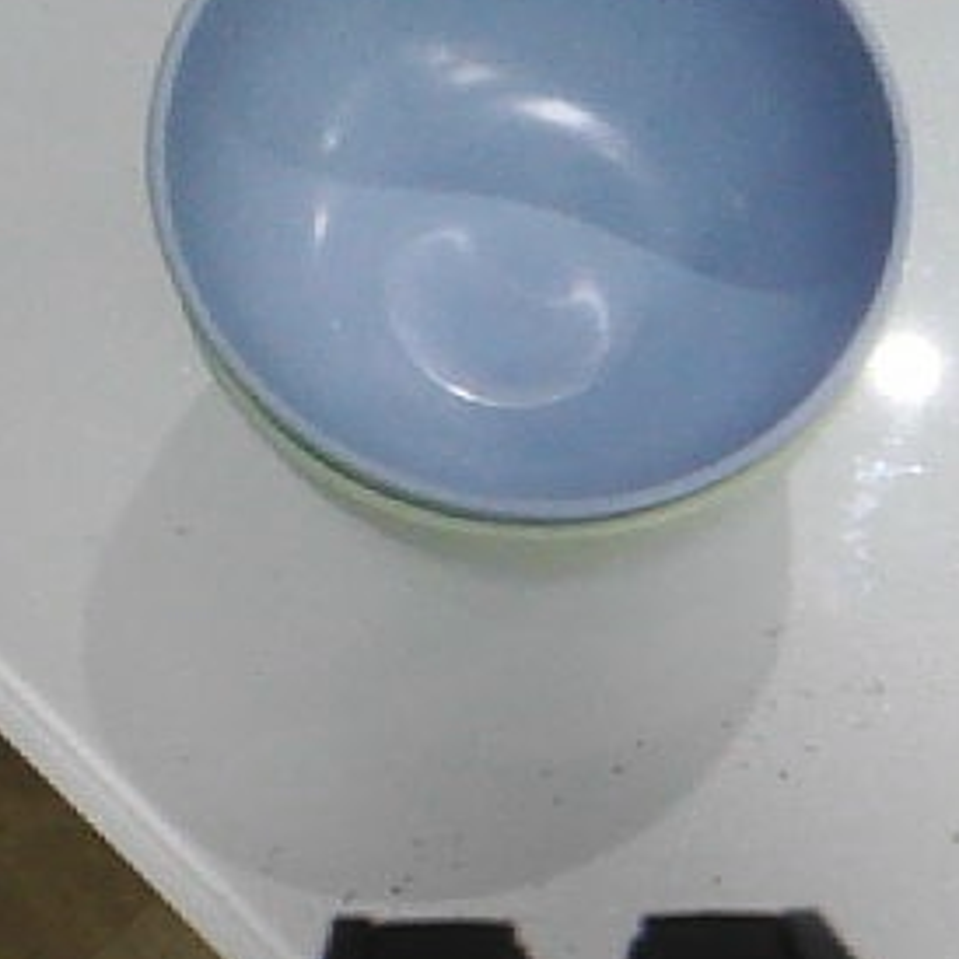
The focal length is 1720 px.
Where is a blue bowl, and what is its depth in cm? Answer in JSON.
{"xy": [526, 162], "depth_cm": 37.3}
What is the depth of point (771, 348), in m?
0.342
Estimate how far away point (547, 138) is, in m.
0.371
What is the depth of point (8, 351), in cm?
38.2
